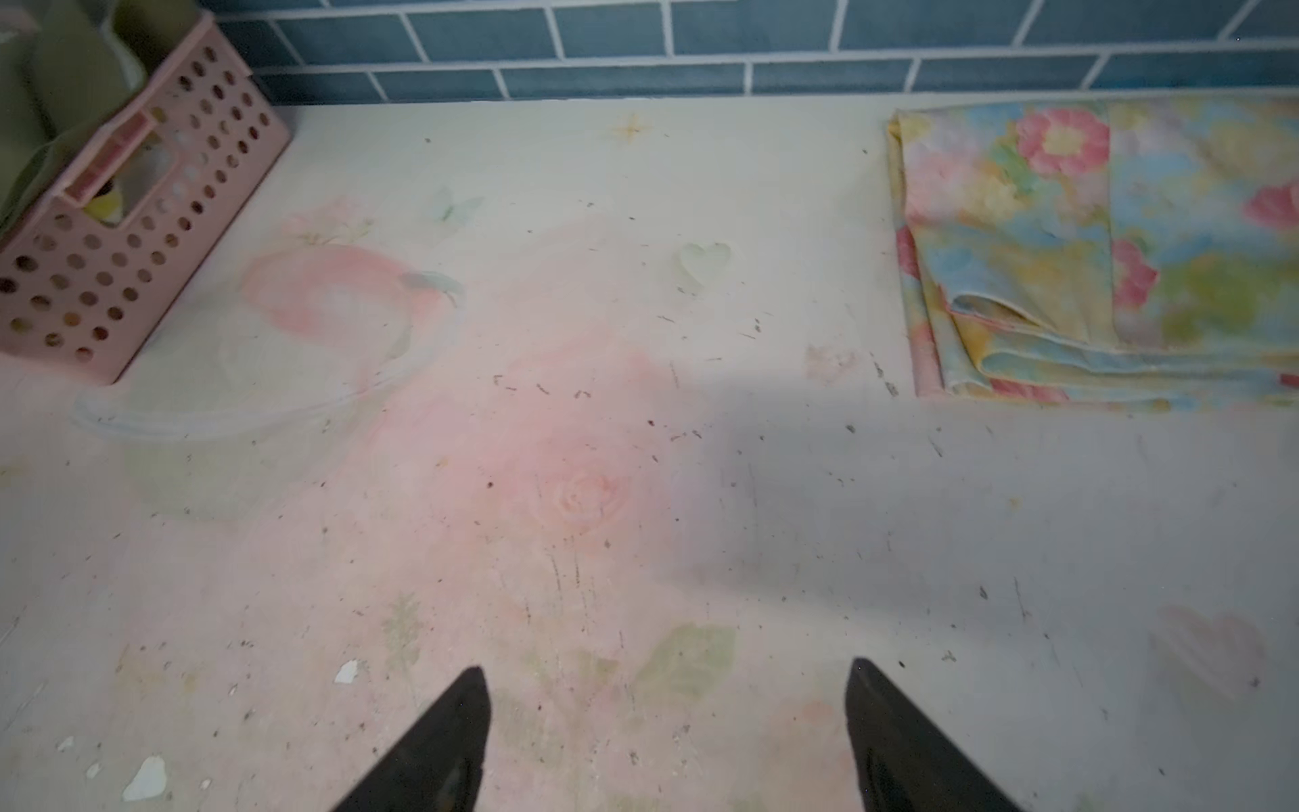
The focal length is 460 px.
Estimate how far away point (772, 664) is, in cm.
20.9
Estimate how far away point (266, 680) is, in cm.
23.1
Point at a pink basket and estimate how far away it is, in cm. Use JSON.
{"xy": [218, 139], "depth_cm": 34.3}
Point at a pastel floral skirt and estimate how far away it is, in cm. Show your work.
Location: (1098, 229)
Edges: (1093, 103), (1103, 404)
Apparent size = √((1103 − 1093)² + (404 − 103)²) = 301 px
True size ≈ 17.3 cm
Distance from the camera = focal length × true size ÷ apparent size = 460 × 17.3 ÷ 301 = 26.4 cm
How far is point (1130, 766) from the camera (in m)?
0.182
